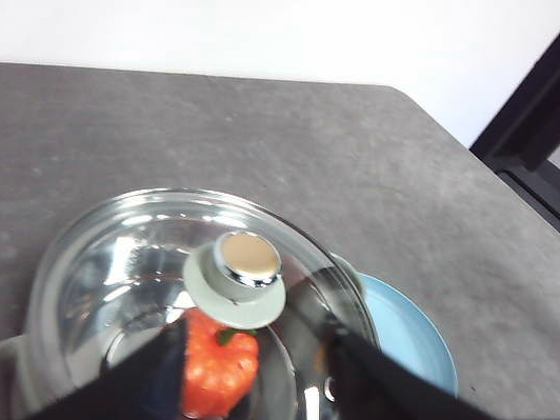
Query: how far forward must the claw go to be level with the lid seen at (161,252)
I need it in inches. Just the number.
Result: 9.9
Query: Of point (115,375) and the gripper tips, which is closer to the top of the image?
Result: the gripper tips
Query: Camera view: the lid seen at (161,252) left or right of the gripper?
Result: left
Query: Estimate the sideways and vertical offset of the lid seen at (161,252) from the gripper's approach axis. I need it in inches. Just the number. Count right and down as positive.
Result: [-3.1, 3.1]
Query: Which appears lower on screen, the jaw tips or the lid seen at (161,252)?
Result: the jaw tips
